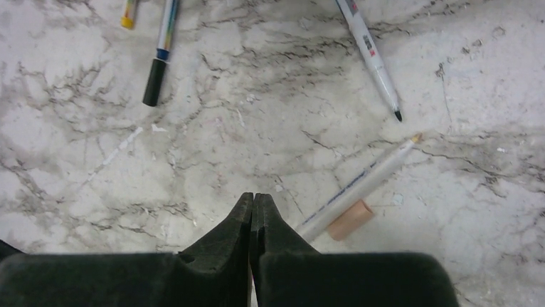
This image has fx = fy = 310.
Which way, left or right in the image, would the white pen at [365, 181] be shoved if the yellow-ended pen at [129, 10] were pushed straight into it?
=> Right
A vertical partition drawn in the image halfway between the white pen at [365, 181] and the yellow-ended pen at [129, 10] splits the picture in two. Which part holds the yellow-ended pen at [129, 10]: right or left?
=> Left
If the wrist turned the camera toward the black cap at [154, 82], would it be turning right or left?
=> Left
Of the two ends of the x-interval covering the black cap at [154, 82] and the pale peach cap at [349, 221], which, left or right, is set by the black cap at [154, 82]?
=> Left
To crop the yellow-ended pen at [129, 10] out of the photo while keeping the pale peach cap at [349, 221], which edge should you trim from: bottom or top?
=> Top
